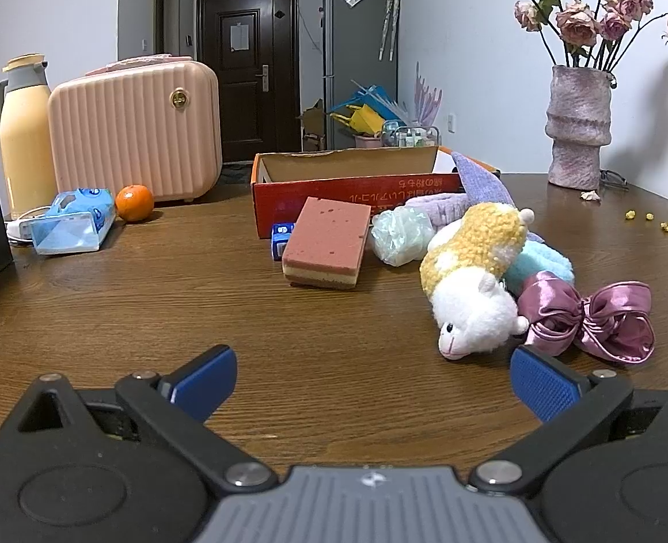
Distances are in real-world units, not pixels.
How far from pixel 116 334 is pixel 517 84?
1.462 metres

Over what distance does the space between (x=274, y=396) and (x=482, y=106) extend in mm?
1691

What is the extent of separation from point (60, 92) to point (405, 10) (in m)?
2.694

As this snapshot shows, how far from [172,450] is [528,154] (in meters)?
1.478

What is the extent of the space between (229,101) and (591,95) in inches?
181.15

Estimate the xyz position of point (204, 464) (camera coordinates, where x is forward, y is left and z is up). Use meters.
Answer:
(0.065, 0.022, -0.032)

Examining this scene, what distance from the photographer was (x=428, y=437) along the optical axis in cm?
23.4

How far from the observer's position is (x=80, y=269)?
46.5 centimetres

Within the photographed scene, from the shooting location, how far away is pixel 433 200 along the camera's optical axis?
0.477 meters

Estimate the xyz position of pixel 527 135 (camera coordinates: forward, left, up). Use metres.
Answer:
(1.301, -0.651, 0.457)

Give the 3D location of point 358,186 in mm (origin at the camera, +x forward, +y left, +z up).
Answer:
(517, -29, 103)

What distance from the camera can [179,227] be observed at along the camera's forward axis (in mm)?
591

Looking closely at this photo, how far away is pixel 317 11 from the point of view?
13.840 ft

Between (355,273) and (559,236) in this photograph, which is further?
(559,236)

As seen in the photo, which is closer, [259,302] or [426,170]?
[259,302]

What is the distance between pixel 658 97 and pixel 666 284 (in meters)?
0.574

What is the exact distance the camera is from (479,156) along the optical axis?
1721 millimetres

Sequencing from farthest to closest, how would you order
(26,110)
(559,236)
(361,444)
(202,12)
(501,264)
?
(202,12), (26,110), (559,236), (501,264), (361,444)

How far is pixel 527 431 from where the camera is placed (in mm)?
227

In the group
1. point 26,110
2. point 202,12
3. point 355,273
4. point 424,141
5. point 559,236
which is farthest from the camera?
point 202,12

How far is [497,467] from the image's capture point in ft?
0.200

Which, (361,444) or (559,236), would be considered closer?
(361,444)

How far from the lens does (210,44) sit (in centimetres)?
428.4
